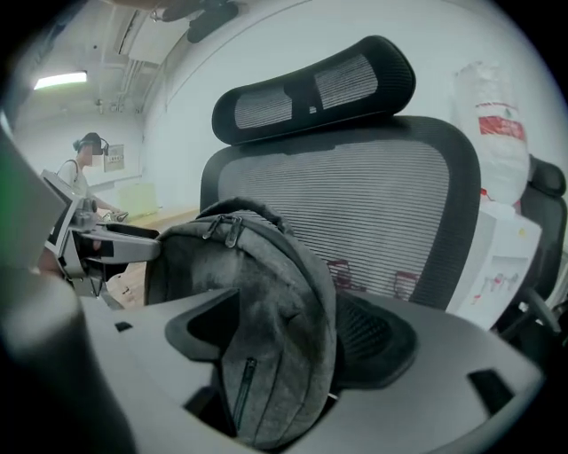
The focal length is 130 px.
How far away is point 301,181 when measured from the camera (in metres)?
0.21

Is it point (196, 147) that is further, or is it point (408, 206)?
point (196, 147)

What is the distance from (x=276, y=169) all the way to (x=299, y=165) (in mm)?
46

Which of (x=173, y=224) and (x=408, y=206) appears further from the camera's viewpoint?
(x=173, y=224)

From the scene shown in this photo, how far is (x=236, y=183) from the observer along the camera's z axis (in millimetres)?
287

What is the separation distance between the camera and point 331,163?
0.18 m

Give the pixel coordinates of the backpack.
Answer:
[265,337]

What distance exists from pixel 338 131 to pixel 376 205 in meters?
0.13

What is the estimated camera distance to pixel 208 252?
122 mm

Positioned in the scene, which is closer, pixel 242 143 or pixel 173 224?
pixel 242 143

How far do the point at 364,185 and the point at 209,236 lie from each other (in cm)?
19.6

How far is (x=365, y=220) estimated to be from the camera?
0.16 meters

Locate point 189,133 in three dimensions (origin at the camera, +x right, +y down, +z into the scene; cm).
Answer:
(-81.3, -79.8, 87.9)

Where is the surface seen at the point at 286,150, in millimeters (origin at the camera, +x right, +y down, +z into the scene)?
(4, -138, 225)

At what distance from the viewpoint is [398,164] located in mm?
137

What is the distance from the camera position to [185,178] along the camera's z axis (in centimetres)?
97.0

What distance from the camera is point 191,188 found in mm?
963

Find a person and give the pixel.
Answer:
[83,168]

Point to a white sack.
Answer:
(489, 116)

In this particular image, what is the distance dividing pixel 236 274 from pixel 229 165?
28.3 centimetres
